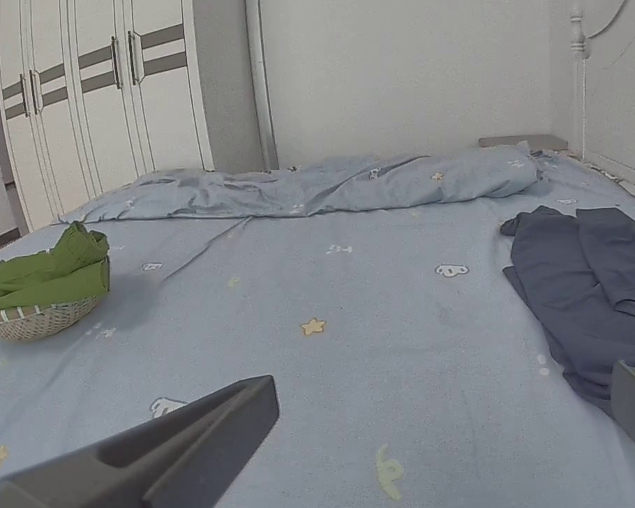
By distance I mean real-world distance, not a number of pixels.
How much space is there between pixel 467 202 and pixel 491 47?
1.226 metres

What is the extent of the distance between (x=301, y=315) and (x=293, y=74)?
1685mm

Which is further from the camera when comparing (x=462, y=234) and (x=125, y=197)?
(x=125, y=197)

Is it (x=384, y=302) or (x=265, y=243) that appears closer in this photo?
(x=384, y=302)

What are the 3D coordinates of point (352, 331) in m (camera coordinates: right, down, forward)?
(0.042, 0.099, 0.467)

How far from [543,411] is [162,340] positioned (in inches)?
19.11

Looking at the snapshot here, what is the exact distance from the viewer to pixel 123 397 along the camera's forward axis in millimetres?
424

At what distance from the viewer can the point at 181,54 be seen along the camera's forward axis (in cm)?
145.3

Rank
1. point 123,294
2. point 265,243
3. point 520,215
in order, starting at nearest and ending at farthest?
point 520,215, point 123,294, point 265,243

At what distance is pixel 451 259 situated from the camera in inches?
22.93

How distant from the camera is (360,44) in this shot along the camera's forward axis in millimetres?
1680

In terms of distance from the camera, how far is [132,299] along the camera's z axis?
0.654 m

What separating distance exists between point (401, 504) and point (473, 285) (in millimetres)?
336

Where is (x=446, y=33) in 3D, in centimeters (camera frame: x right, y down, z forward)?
(59.3, -110.6, 152.5)

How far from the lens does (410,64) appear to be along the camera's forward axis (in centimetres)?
164.6

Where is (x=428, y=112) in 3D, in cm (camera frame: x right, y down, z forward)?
(54.7, -73.0, 171.7)

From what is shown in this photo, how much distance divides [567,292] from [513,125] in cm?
155.1

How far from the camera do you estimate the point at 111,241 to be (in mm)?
994

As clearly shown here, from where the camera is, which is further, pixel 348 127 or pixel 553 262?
pixel 348 127

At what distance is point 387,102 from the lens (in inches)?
69.37

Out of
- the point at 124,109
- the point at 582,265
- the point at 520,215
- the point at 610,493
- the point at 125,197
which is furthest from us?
the point at 124,109

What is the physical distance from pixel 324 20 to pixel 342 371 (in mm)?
1843

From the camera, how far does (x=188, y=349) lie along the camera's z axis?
495mm
